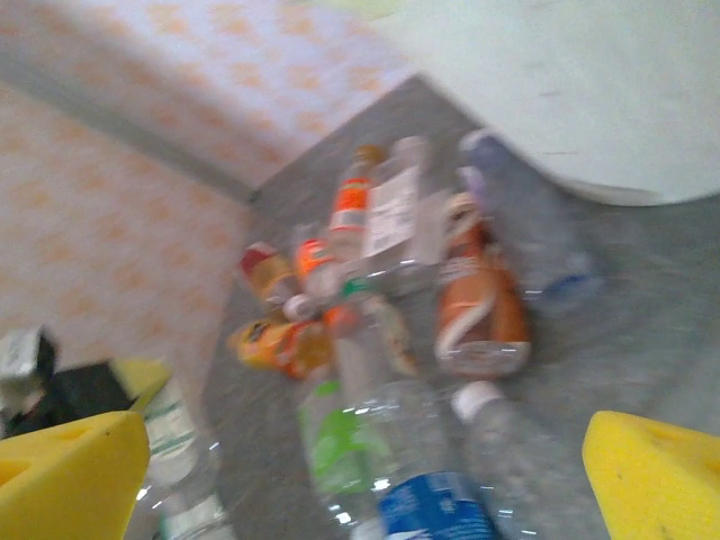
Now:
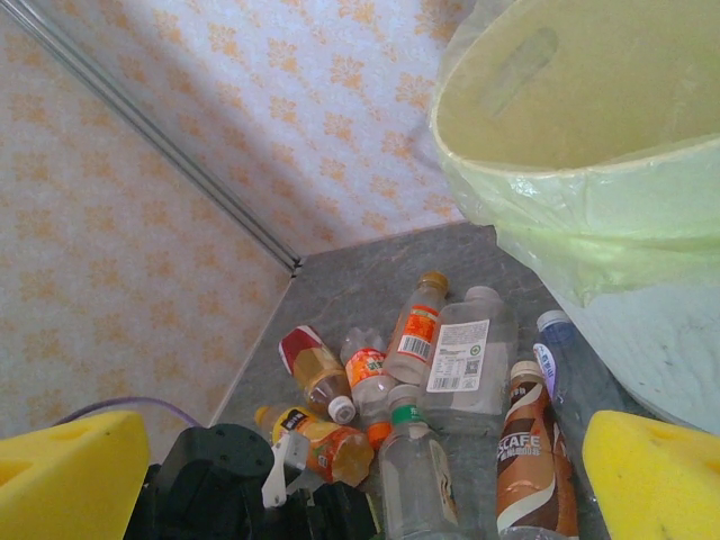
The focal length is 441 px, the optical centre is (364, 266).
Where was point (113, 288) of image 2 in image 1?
[65, 262]
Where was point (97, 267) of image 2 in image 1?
[41, 244]
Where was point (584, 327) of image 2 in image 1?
[471, 101]
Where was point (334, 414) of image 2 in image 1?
[291, 314]
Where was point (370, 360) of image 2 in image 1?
[315, 250]
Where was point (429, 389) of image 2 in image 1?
[368, 254]
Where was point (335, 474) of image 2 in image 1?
[299, 367]
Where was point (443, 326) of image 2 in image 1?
[374, 190]
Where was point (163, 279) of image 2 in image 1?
[117, 242]
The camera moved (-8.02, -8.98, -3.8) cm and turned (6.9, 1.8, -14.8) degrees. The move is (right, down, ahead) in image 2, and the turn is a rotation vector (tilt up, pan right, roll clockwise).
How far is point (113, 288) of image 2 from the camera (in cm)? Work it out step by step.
In image 1: (65, 262)
Lens distortion: small
With the camera's turn undone = (65, 262) rotated by (-6.9, -1.8, 14.8) degrees = (50, 236)
Shift in x = 50 − 113 = -63 px
Pixels from centre = 50 − 364 = -314 px
Depth = (focal length × move right − pixels from centre × move ahead) ÷ shift = (441 × (-8.02) − (-314) × (-3.8)) ÷ (-63) = (-3536.82 − 1193.2) ÷ (-63) = -4730.02 ÷ (-63) = 75.1 cm
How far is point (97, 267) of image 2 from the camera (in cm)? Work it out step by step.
In image 1: (41, 244)
Lens distortion: small
With the camera's turn undone = (41, 244) rotated by (-6.9, -1.8, 14.8) degrees = (33, 212)
Shift in x = 33 − 97 = -64 px
Pixels from centre = 33 − 364 = -331 px
Depth = (focal length × move right − pixels from centre × move ahead) ÷ shift = (441 × (-8.02) − (-331) × (-3.8)) ÷ (-64) = (-3536.82 − 1257.8) ÷ (-64) = -4794.62 ÷ (-64) = 74.9 cm
